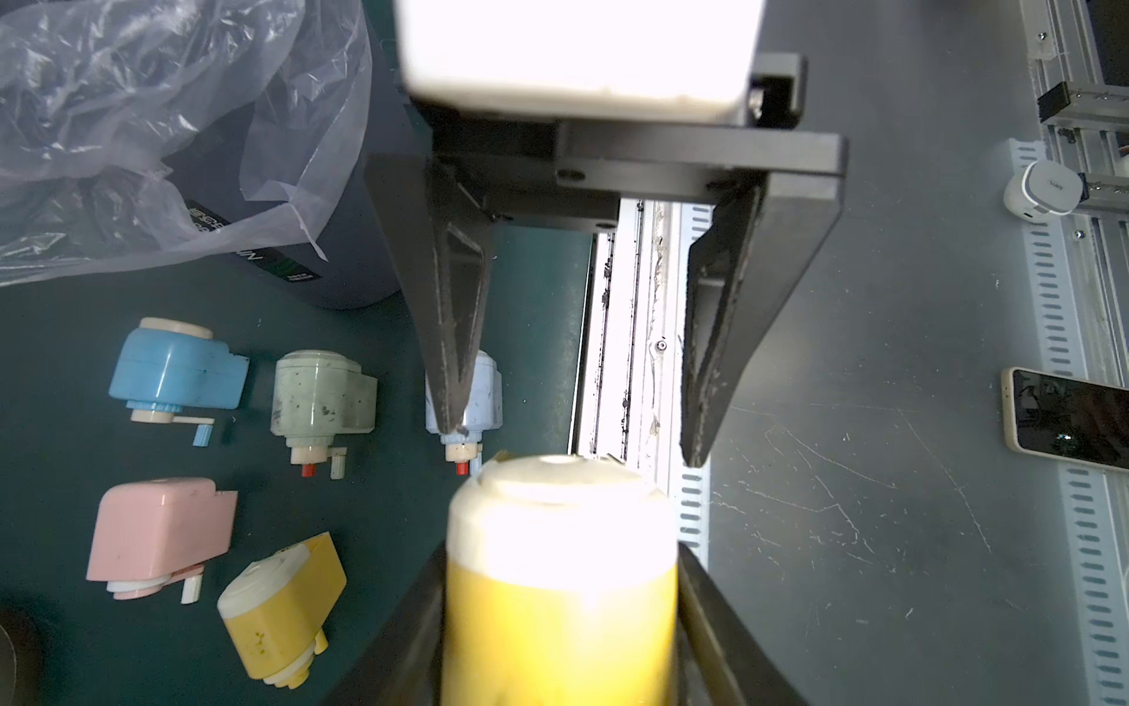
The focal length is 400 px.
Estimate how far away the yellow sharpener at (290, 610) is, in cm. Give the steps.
True span ≈ 7.9 cm
Edge pixels: (267, 558), (312, 661)
Span in the image = √((312 - 267)² + (661 - 558)²) = 112 px
Depth = focal length · true span / span in the image = 400 · 7.9 / 112 = 28.2 cm
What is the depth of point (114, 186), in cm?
16.5
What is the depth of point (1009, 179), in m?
0.440
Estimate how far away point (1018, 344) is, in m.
0.400
